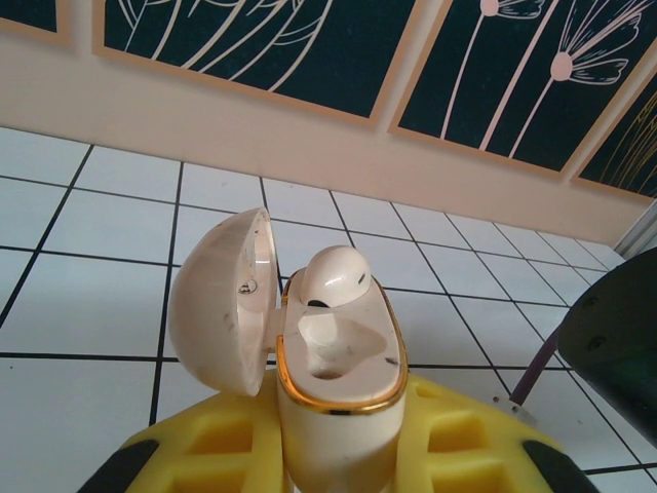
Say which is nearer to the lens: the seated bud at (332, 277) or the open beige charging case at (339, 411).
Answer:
Pretty sure it's the open beige charging case.
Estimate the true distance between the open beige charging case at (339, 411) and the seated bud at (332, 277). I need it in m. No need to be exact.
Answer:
Around 0.03 metres.
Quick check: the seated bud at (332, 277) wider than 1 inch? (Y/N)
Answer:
N.
